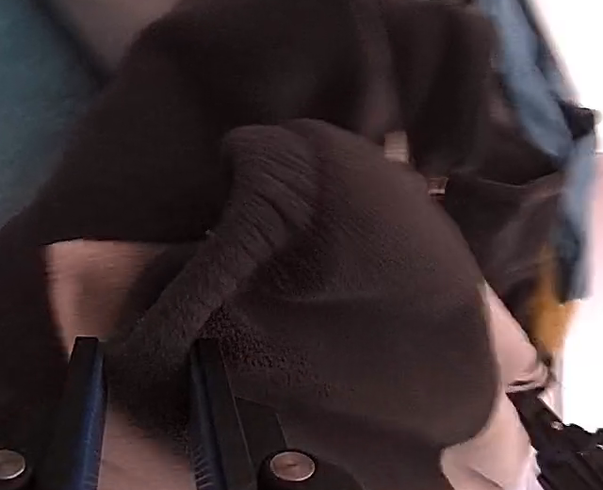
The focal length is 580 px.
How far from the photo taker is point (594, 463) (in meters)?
0.33

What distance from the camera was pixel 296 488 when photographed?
2.97 inches

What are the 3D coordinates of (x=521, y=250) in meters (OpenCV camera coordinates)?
(0.128, 0.005, 0.316)

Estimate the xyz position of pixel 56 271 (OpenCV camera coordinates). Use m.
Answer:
(-0.058, 0.007, 0.129)

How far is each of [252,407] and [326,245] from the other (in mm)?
49

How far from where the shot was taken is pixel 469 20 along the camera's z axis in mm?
230

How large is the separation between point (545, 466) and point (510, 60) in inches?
10.21

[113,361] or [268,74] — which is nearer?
[113,361]

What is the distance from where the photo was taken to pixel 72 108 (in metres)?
0.18

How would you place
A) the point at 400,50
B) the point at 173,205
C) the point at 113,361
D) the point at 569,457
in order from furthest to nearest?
1. the point at 569,457
2. the point at 400,50
3. the point at 173,205
4. the point at 113,361

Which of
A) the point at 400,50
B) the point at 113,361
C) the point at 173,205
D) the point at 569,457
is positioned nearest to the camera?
the point at 113,361

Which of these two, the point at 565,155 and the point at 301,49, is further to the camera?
the point at 565,155

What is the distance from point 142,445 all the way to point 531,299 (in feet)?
0.99

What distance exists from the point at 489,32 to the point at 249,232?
0.561 ft

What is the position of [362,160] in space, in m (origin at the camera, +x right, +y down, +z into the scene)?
(0.016, -0.021, 0.143)

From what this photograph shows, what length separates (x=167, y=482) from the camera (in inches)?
5.69

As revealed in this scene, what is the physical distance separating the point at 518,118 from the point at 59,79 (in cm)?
27.1

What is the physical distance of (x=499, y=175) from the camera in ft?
1.01

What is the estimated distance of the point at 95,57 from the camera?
0.599 ft

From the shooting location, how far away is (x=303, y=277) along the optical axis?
0.14 m

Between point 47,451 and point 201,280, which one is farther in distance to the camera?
point 201,280

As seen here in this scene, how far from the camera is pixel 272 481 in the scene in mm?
77

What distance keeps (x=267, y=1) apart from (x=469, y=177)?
163 mm
